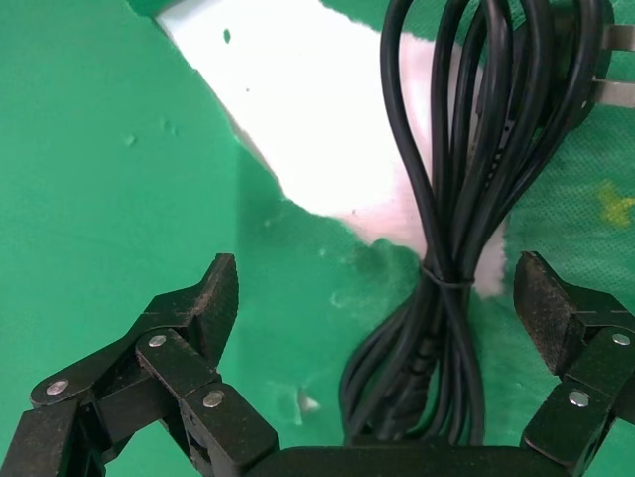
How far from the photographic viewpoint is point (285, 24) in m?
0.179

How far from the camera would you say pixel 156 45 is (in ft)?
0.676

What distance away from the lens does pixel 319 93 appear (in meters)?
0.181

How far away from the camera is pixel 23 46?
23.8cm

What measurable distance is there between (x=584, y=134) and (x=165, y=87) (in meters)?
0.181

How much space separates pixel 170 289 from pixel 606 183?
0.698 feet

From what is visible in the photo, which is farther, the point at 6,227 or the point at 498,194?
the point at 6,227

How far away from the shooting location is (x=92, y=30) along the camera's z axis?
0.714 feet

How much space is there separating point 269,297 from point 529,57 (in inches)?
6.04

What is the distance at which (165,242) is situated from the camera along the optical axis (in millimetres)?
235

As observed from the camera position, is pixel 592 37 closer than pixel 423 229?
Yes

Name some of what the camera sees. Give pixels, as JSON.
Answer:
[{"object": "cord", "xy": [448, 249]}]

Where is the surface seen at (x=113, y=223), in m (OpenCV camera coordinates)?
(-0.112, -0.008, 0.246)

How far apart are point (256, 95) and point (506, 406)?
17.6 centimetres

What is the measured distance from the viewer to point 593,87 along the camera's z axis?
5.21 inches

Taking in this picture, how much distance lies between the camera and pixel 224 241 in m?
0.220

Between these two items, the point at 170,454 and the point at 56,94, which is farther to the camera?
the point at 170,454

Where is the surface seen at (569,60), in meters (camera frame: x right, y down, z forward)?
(0.079, -0.056, 0.130)
